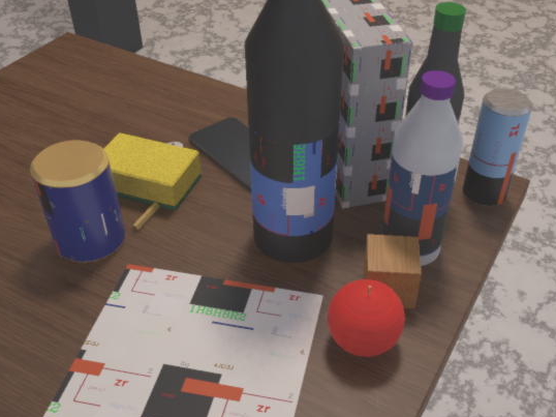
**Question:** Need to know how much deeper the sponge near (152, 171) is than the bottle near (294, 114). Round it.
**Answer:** 18 cm

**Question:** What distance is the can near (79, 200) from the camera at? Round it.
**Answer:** 66 cm

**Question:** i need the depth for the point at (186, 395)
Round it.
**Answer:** 60 cm

